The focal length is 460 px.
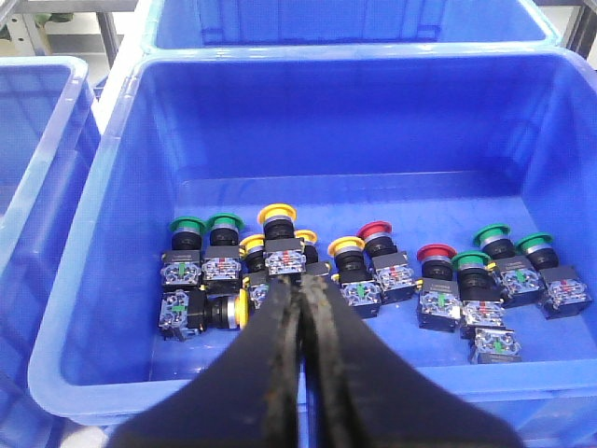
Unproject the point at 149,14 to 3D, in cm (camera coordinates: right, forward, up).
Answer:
(-16.3, 50.1, 20.5)

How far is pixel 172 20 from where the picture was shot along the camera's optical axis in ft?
1.798

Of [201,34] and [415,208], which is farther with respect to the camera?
[201,34]

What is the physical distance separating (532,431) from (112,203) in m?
0.340

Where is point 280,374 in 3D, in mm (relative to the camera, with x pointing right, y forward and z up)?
(-3, 73, -27)

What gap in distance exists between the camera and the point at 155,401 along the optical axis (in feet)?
0.745

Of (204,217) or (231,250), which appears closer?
(231,250)

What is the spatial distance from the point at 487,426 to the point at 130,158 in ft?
1.181

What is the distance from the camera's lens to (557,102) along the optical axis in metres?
0.460

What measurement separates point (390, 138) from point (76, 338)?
37.3 centimetres

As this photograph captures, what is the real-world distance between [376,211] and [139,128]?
0.267 m

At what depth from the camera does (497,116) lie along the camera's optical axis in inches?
19.71

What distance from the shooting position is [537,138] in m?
0.498

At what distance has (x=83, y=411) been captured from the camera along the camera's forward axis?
0.224 metres

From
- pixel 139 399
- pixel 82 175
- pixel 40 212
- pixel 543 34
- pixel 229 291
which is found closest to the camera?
pixel 139 399

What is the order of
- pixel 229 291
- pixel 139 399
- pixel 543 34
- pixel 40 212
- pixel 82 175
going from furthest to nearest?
pixel 543 34, pixel 229 291, pixel 82 175, pixel 40 212, pixel 139 399

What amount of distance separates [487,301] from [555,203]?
143mm

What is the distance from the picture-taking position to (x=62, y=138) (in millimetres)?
362

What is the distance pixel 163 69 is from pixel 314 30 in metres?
0.388

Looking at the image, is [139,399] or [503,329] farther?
[503,329]

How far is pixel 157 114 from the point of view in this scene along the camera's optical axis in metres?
0.453

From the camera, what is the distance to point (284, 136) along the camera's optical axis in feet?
1.655

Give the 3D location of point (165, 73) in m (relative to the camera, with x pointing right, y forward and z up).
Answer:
(-0.127, 0.436, 0.123)
